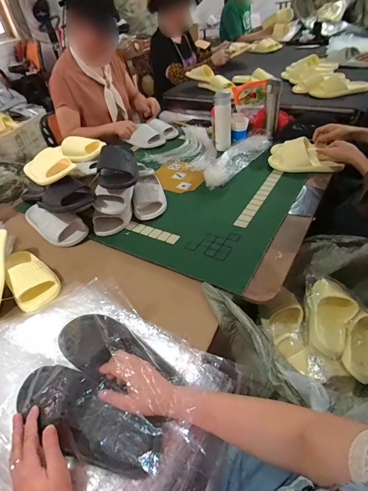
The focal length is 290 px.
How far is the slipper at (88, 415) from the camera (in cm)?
45.2
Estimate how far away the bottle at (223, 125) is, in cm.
117.0
